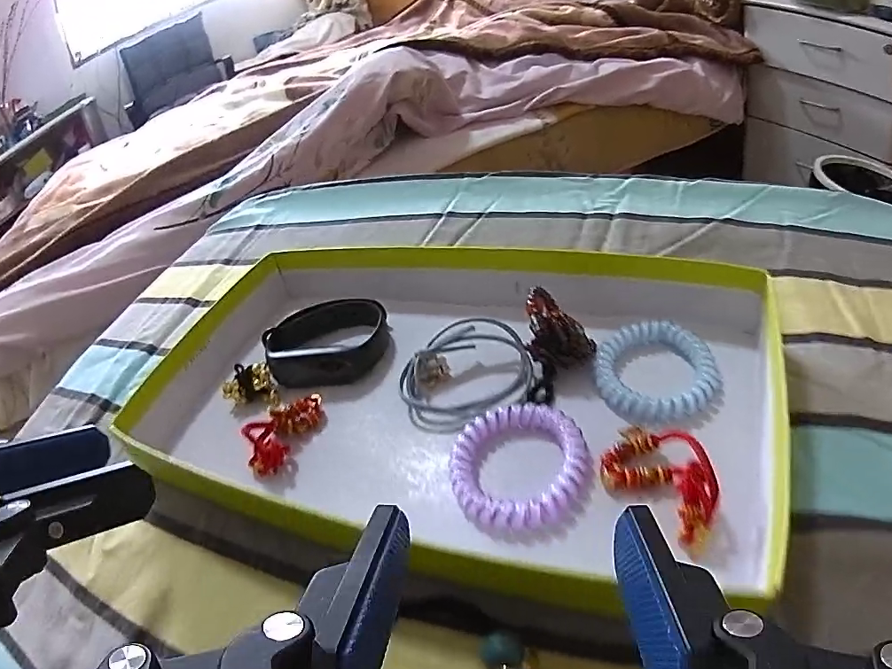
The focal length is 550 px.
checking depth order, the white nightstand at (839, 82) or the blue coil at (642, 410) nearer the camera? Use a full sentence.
Of the white nightstand at (839, 82) and the blue coil at (642, 410), the lower depth value goes to the blue coil.

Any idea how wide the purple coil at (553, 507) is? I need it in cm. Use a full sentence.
The real-world width of the purple coil at (553, 507) is close to 5.0 cm.

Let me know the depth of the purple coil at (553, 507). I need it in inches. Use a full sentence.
The distance between the lens and the purple coil at (553, 507) is 7.1 in.

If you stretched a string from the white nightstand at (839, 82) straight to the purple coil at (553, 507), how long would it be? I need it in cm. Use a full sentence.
The real-world distance between the white nightstand at (839, 82) and the purple coil at (553, 507) is approximately 114.6 cm.

